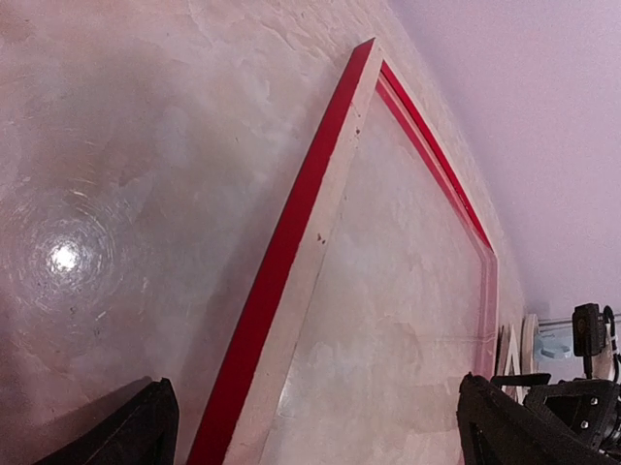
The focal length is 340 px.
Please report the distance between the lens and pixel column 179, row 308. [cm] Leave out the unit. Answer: 11.4
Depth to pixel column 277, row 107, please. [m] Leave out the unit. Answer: 0.170
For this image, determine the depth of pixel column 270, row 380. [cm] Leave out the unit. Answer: 11.3
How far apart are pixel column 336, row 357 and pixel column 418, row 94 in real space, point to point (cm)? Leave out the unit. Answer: 29.9
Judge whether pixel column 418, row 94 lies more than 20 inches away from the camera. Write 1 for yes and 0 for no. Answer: 0
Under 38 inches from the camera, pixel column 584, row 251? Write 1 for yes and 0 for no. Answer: 1
